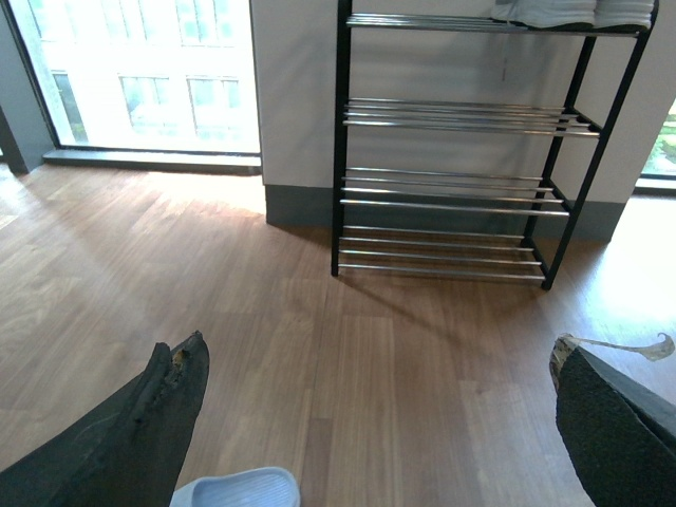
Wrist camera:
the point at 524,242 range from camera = 114 cm
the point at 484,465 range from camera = 60 cm
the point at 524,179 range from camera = 108 cm
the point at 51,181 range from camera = 143 cm
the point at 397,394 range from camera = 70 cm
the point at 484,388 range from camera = 72 cm
